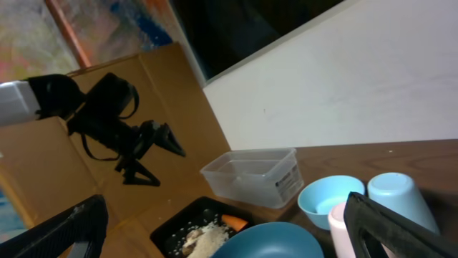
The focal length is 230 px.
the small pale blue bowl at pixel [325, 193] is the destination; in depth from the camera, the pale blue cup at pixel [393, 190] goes farther
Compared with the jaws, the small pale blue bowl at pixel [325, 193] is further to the right in the image.
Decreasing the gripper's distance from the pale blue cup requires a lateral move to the right.
